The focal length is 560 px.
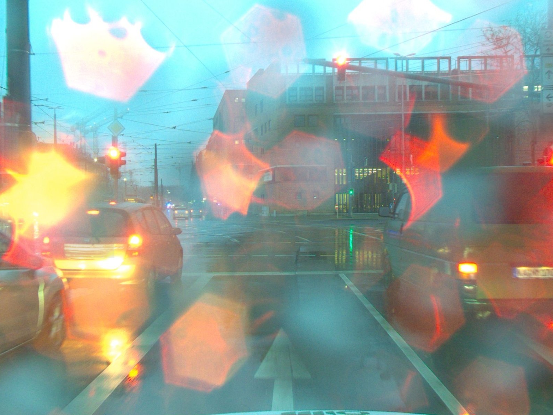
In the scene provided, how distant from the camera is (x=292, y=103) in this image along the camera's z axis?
75483 mm

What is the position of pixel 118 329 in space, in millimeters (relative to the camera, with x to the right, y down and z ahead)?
(-2301, 1689, 8249)

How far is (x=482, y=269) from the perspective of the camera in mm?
6053

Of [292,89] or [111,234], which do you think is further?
[292,89]

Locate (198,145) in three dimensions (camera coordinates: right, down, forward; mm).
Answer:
(-2712, -2060, 19466)

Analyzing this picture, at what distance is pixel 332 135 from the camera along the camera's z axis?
7492cm

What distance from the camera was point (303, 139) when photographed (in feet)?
247

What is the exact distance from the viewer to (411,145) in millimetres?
50099

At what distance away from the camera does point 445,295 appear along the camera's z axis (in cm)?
610

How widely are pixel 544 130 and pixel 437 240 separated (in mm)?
16922

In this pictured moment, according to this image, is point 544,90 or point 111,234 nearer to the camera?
point 111,234

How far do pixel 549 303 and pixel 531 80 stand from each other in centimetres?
1744

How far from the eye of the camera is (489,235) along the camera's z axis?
6.01 meters

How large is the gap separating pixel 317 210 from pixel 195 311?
67.1m

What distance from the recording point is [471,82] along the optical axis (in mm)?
21663

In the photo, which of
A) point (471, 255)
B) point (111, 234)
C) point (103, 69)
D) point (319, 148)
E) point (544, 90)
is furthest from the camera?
point (319, 148)

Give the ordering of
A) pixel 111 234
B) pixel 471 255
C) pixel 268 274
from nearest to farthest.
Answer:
pixel 471 255
pixel 111 234
pixel 268 274

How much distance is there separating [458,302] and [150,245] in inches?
180

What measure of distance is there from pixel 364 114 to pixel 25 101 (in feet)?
217

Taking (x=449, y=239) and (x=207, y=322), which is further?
(x=207, y=322)

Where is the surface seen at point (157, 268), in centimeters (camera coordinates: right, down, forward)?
(-180, 87, 851)

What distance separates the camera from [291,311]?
25.8 feet

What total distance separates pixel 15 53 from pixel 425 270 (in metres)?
9.01
